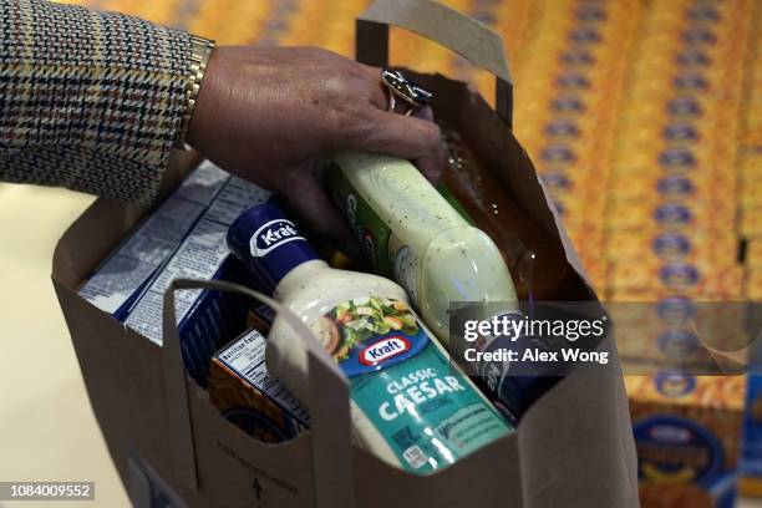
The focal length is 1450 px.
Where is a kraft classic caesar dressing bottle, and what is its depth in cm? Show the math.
Position in the image: (365, 351)
Opposite edges: (238, 219), (467, 453)
Apparent span = sqrt((467 - 238)**2 + (453 - 219)**2) = 327 px
Real span ~ 17.1 cm
Depth = focal length * real span / apparent span = 1450 * 17.1 / 327 = 75.8 cm
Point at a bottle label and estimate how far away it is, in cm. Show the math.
Position in the image: (409, 384)
Opposite edges: (336, 306), (468, 451)
Apparent span = sqrt((468 - 336)**2 + (451 - 306)**2) = 196 px
Real span ~ 10.0 cm
Depth = focal length * real span / apparent span = 1450 * 10.0 / 196 = 74.0 cm
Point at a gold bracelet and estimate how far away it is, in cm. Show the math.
Position in the image: (193, 84)
Opposite edges: (179, 147), (203, 37)
Apparent span = sqrt((203 - 179)**2 + (147 - 37)**2) = 113 px
Real span ~ 6.6 cm
Depth = focal length * real span / apparent span = 1450 * 6.6 / 113 = 84.7 cm
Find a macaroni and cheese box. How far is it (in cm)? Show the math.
Position in the image: (194, 258)
Opposite edges: (138, 331), (250, 183)
Apparent span = sqrt((250 - 138)**2 + (331 - 183)**2) = 186 px
Real span ~ 11.5 cm
Depth = focal length * real span / apparent span = 1450 * 11.5 / 186 = 89.7 cm
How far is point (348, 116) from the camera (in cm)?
86.3
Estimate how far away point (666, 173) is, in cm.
114.0
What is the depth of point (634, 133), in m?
1.178
